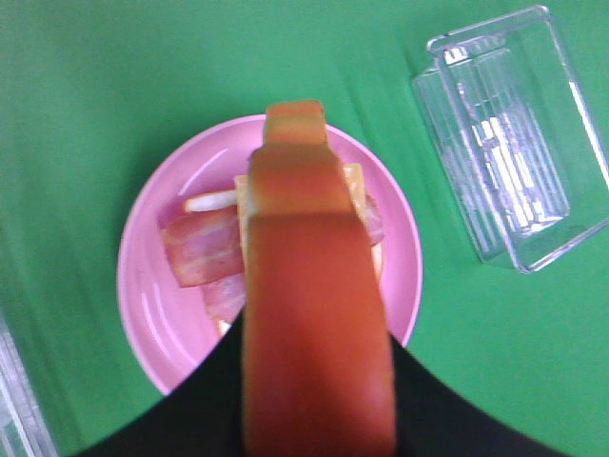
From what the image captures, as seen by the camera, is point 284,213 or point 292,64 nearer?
point 284,213

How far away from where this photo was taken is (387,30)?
398mm

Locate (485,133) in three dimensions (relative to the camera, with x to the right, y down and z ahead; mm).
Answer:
(165, -67, 426)

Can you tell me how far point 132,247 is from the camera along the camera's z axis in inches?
11.19

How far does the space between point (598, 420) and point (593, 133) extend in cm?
26.6

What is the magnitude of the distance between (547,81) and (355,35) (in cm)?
19.7

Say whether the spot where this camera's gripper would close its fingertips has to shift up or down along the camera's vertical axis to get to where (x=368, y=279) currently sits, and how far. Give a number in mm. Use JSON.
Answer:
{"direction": "up", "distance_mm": 22}

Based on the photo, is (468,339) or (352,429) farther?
(468,339)

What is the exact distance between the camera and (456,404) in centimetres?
7.2

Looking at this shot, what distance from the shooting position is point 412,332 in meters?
0.38

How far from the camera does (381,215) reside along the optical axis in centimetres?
35.8

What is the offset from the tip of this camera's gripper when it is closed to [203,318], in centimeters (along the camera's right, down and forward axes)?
(-6.6, 4.1, 19.0)

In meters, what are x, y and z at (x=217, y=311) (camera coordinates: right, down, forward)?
(-0.053, 0.064, 0.290)

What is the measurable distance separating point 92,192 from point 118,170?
2.1 centimetres

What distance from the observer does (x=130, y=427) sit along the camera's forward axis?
67 millimetres

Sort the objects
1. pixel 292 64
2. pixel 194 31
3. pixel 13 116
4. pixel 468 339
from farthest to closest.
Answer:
pixel 468 339 > pixel 292 64 > pixel 194 31 > pixel 13 116

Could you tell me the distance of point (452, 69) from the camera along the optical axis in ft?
1.37

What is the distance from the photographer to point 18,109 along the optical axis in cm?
29.0

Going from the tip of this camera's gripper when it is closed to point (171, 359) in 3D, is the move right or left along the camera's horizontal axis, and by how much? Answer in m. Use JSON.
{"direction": "left", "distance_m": 0.080}

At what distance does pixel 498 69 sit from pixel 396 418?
439mm

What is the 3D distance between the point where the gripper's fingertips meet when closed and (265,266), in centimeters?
5.8

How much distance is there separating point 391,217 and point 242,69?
0.16 m

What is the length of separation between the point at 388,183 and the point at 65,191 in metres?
0.22

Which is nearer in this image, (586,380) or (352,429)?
(352,429)

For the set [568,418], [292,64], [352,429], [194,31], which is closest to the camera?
[352,429]

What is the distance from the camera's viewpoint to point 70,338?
286 millimetres

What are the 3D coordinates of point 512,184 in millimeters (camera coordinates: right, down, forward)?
(191, -21, 430)
